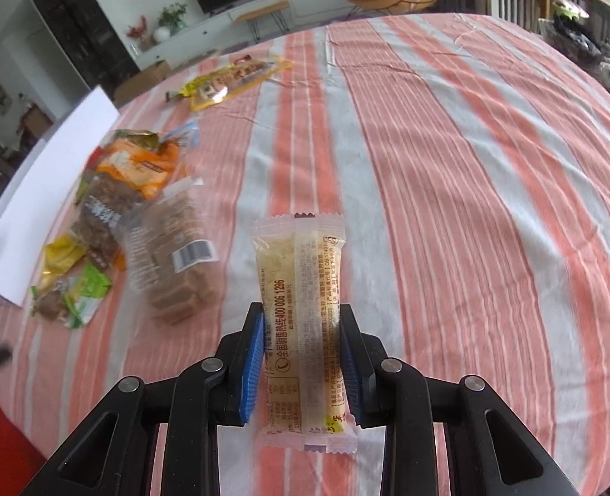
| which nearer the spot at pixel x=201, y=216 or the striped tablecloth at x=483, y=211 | the striped tablecloth at x=483, y=211 |
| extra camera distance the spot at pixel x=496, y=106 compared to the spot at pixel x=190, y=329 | 2.7 cm |
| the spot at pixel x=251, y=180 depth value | 22.4 cm |
